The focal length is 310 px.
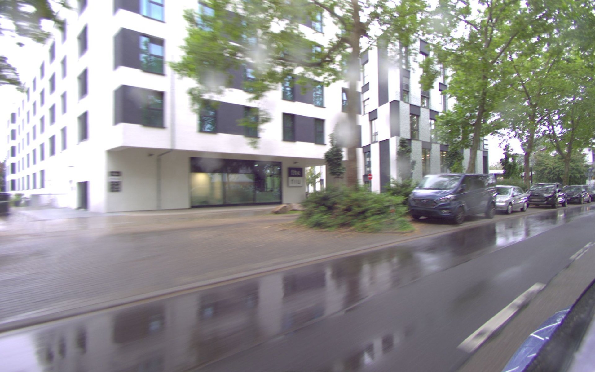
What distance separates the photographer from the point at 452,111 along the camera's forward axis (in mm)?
21403

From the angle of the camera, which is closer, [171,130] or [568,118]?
[171,130]

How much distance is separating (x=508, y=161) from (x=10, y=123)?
85837 mm

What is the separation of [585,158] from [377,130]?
44.7m

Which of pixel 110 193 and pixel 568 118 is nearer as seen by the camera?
pixel 110 193

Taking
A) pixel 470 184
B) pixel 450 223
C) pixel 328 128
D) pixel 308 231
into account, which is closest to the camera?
pixel 308 231

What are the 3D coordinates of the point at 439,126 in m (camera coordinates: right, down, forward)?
(10.13, -3.70, 21.35)

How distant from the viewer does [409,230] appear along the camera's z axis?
9.53 meters

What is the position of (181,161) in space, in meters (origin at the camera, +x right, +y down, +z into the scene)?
(-7.85, -1.38, 21.53)

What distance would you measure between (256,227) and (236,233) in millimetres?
1327

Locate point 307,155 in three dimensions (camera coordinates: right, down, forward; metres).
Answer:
(1.11, -2.05, 24.56)

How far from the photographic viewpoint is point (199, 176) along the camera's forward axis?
6916 cm

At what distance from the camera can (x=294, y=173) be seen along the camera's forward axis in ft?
89.1

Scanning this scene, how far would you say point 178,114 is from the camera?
1857 centimetres

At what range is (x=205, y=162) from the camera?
74.5 ft

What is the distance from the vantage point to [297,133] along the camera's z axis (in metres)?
24.0

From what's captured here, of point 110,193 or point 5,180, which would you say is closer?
point 110,193

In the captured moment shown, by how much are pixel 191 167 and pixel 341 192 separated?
1377 cm

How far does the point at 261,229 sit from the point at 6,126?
3210 inches

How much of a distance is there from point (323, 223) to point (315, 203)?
96 centimetres

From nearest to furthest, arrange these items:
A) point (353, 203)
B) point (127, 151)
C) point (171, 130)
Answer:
point (353, 203) → point (171, 130) → point (127, 151)

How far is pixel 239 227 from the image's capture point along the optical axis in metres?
10.7

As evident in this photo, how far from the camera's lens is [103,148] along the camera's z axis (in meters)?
19.2
